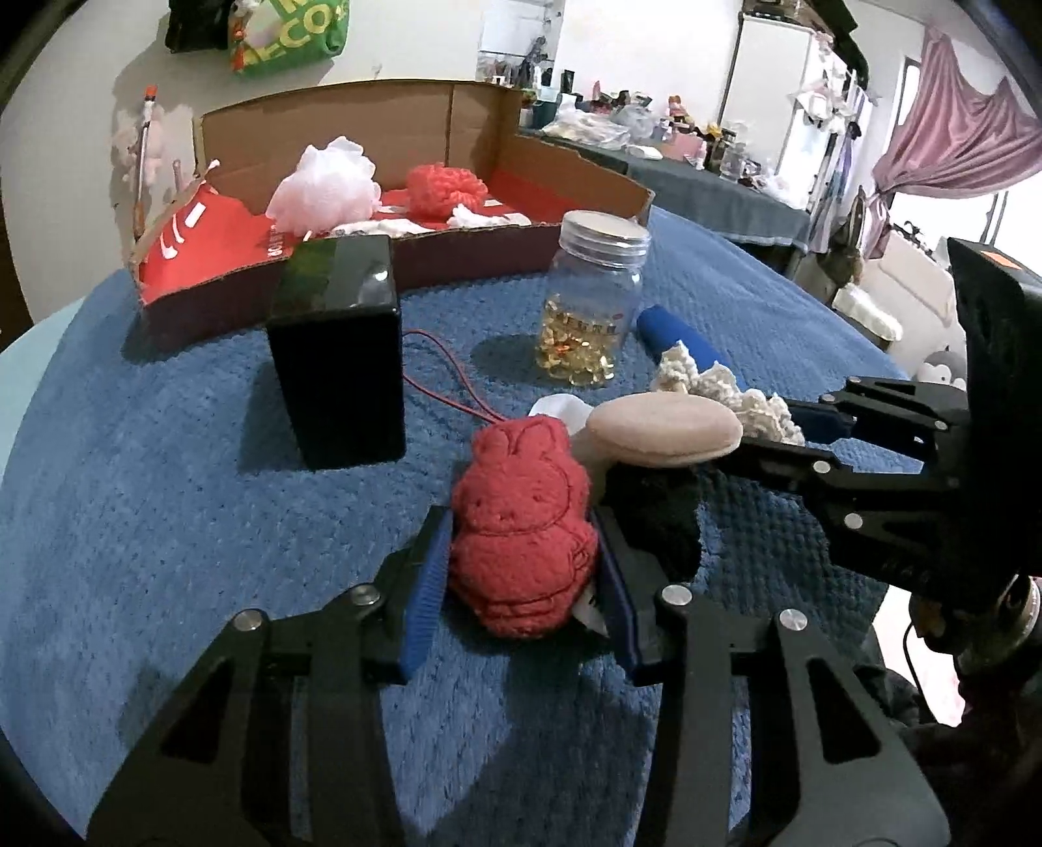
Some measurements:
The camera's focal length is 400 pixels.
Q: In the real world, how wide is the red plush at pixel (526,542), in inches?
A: I'd put it at 1.5 inches.
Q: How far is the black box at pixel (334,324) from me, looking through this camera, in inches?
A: Depth: 4.1 inches.
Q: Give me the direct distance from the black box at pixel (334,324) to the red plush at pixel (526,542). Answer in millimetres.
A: Looks like 81 millimetres.
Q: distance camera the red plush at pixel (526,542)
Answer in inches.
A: That's 4.0 inches.
